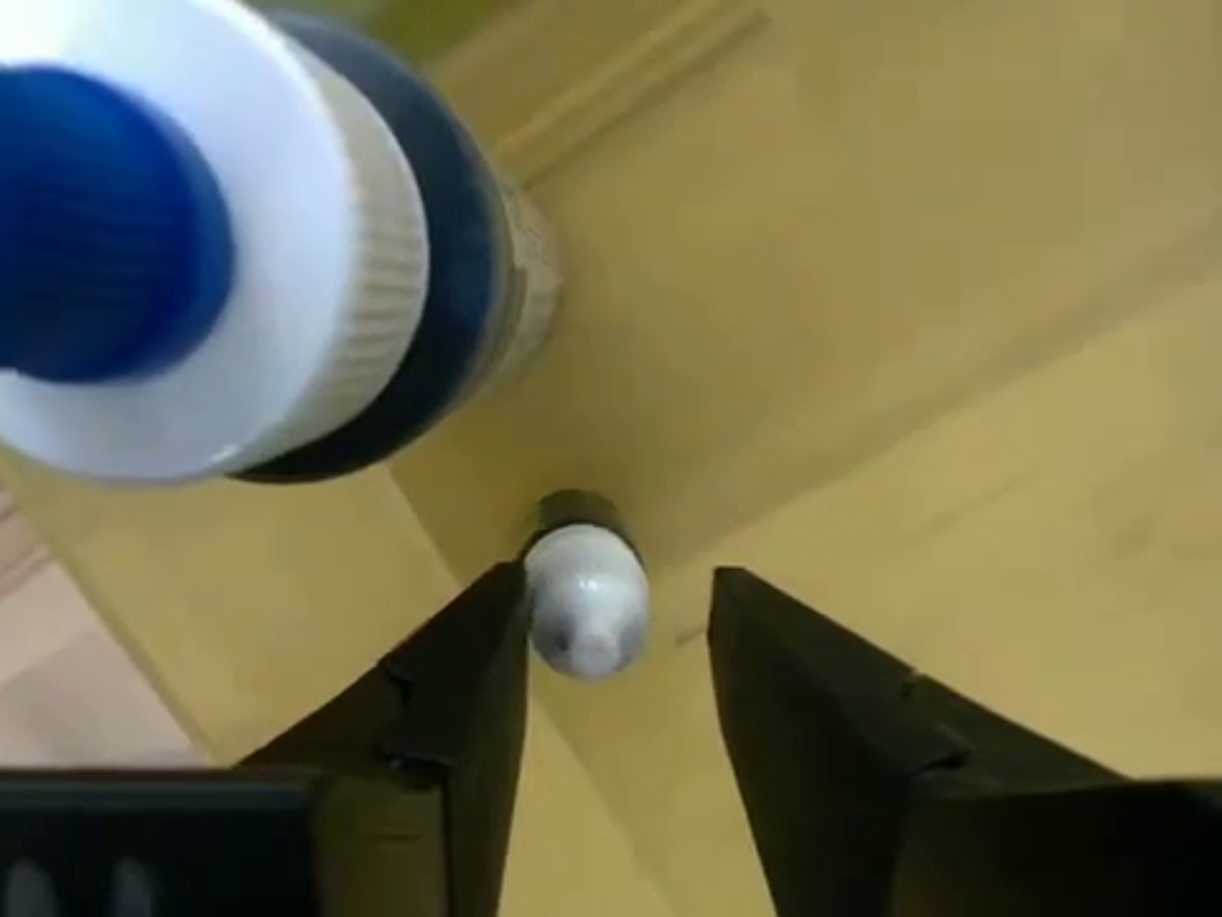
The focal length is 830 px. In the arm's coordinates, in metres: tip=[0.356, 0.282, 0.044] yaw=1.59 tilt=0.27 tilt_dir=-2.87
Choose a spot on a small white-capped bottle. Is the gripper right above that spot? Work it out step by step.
Small white-capped bottle: at (584, 594)
Going straight down, the gripper lands at: (634, 609)
Error right in the image: about -0.006 m
Error up in the image: about 0.004 m
Image right, in the arm's axes = (cos(yaw), sin(yaw)) = (cos(1.59), sin(1.59)) = (-0.019, 1.000)
Image up, in the arm's axes = (-sin(yaw), cos(yaw)) = (-1.000, -0.019)
Move = error right * image right + error up * image up = -0.006 * (-0.019, 1.000) + 0.004 * (-1.000, -0.019) = (-0.004, -0.006) m
New position = tip + move = (0.356, 0.282) + (-0.004, -0.006) = (0.352, 0.276) m
Distance to move = sqrt((-0.004)^2 + (-0.006)^2) = 0.007 m
Lined up (within 0.02 m)? 0.007 < 0.02, so yes
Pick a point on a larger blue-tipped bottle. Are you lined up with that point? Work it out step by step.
Larger blue-tipped bottle: at (120, 217)
Going straight down, the gripper lands at: (634, 609)
Error right in the image: about -0.023 m
Error up in the image: about 0.036 m
Image right, in the arm's axes = (cos(yaw), sin(yaw)) = (cos(1.59), sin(1.59)) = (-0.019, 1.000)
Image up, in the arm's axes = (-sin(yaw), cos(yaw)) = (-1.000, -0.019)
Move = error right * image right + error up * image up = -0.023 * (-0.019, 1.000) + 0.036 * (-1.000, -0.019) = (-0.036, -0.024) m
New position = tip + move = (0.356, 0.282) + (-0.036, -0.024) = (0.320, 0.258) m
Distance to move = sqrt((-0.036)^2 + (-0.024)^2) = 0.043 m
Lined up (within 0.02 m)? 0.043 >= 0.02, so no
